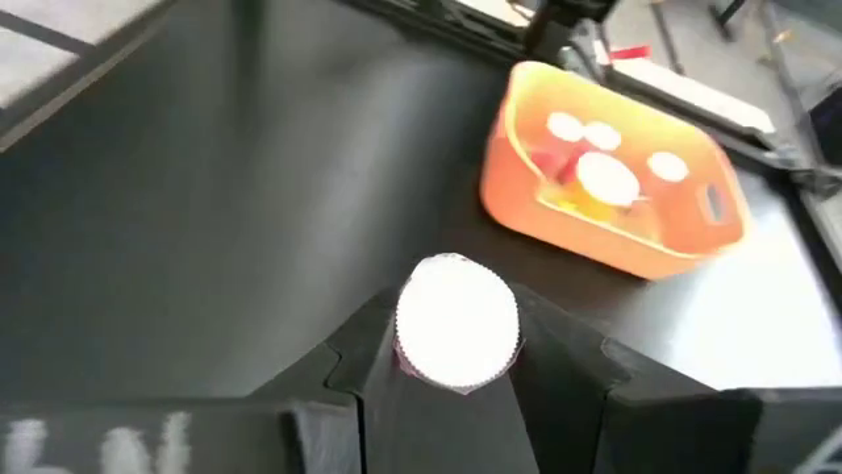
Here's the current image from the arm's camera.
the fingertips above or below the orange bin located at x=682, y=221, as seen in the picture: below
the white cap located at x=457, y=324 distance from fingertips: 3 centimeters
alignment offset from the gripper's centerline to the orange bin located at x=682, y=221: 21 centimeters right / 6 centimeters down
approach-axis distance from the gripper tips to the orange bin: 25 centimeters
